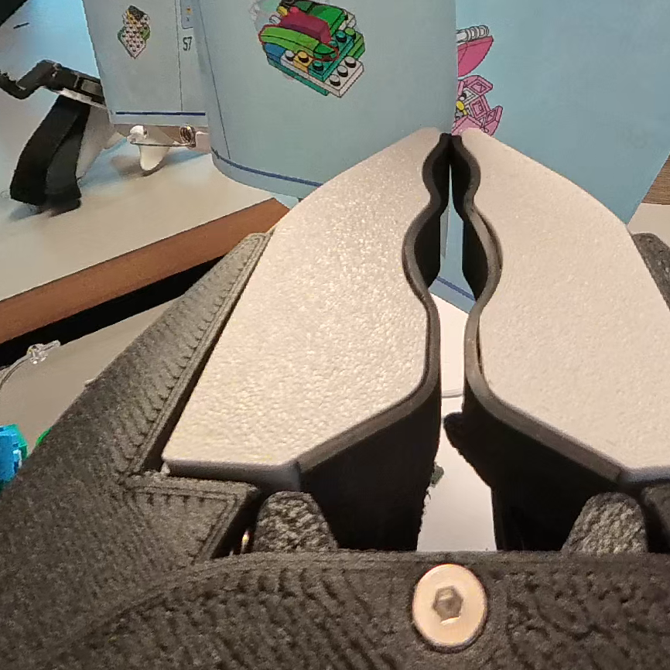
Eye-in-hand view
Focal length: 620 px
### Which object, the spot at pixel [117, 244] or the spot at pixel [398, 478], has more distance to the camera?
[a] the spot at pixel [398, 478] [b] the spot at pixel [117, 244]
[b]

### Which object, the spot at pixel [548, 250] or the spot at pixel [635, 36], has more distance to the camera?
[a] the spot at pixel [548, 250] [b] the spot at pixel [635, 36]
[b]

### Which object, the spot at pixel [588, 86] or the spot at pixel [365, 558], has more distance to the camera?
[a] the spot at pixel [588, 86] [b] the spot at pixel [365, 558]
[a]

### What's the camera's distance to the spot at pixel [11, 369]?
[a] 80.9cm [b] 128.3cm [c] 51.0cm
[c]

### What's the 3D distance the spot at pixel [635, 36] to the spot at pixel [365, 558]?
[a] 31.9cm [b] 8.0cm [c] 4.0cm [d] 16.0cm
[d]

